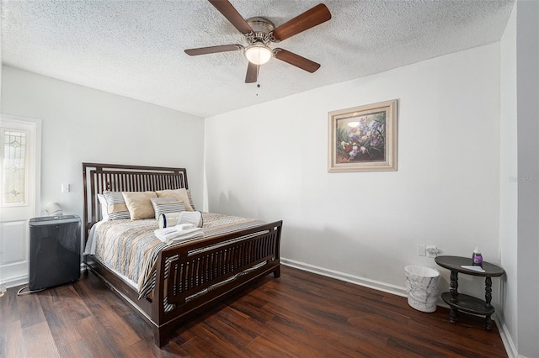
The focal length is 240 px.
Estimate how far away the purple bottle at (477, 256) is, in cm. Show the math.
Edges: (477, 247), (477, 265)
Actual size ≈ 16.3 cm
Size in pixels = 265 − 247 = 18 px
Depth = focal length × actual size / size in pixels = 240 × 16.3 / 18 = 217.3 cm
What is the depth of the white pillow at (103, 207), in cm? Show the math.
Edges: (100, 193), (106, 221)
Actual size ≈ 37.2 cm
Size in pixels = √((106 − 100)² + (221 − 193)²) = 29 px
Depth = focal length × actual size / size in pixels = 240 × 37.2 / 29 = 307.9 cm
